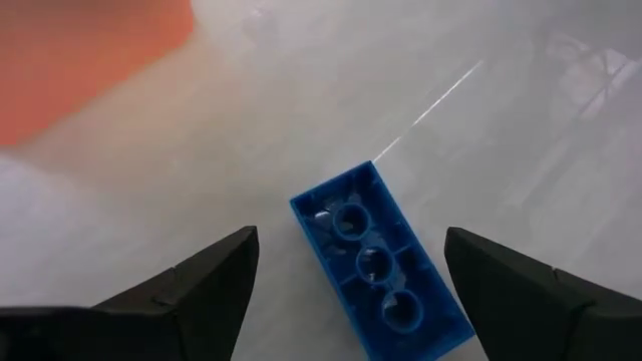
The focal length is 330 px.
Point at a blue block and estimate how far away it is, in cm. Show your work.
Location: (411, 325)
Edges: (337, 292), (421, 248)
Apparent size = √((421 − 337)² + (292 − 248)²) = 95 px
Physical size ≈ 3.1 cm
Depth = focal length × physical size / apparent size = 330 × 3.1 / 95 = 10.8 cm
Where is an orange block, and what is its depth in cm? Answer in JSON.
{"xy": [76, 43], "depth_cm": 12.3}
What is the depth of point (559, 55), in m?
0.16
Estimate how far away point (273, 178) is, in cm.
13.8
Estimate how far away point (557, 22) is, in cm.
16.6
